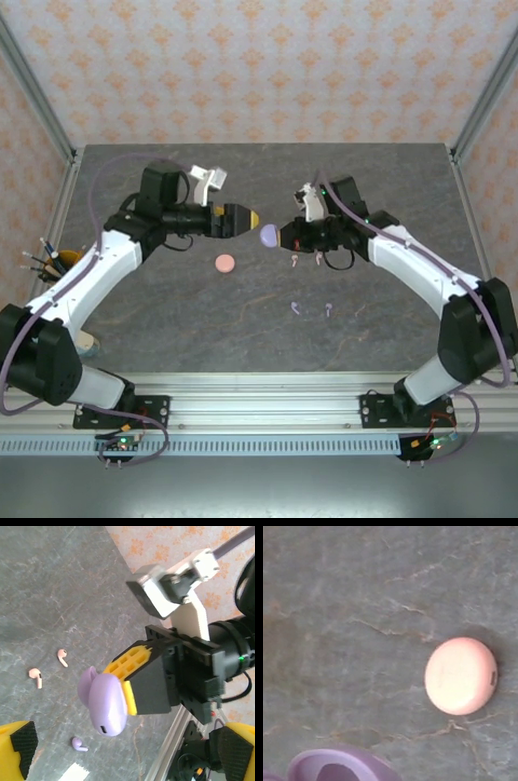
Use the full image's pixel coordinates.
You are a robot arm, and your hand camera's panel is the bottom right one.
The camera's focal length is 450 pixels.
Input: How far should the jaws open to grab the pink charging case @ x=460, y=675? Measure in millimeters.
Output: 48
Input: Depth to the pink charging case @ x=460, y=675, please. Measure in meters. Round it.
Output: 0.27
